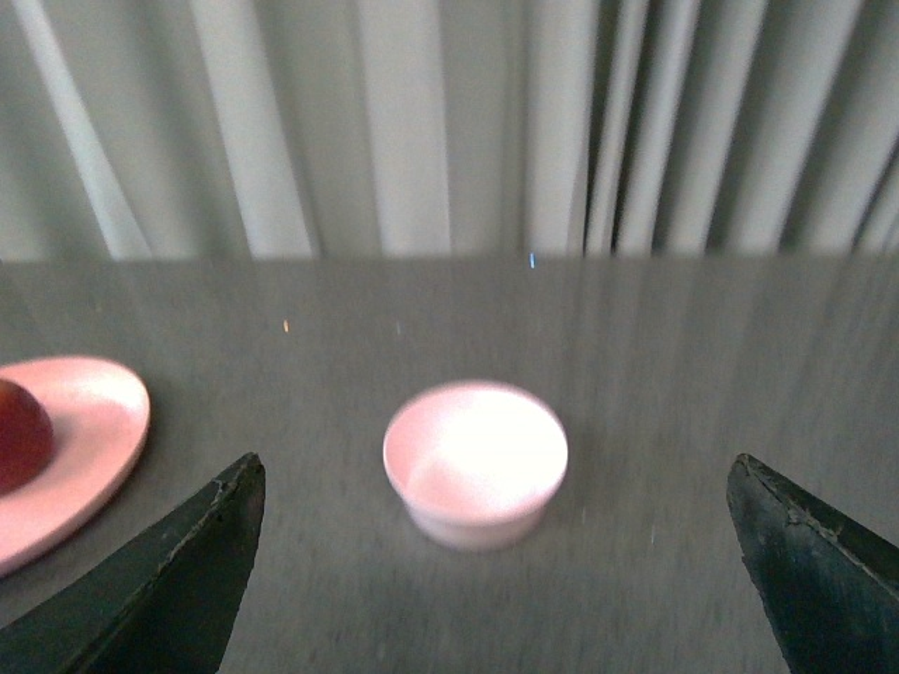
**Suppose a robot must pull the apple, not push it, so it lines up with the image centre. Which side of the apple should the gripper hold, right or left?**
right

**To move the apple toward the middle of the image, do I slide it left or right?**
right

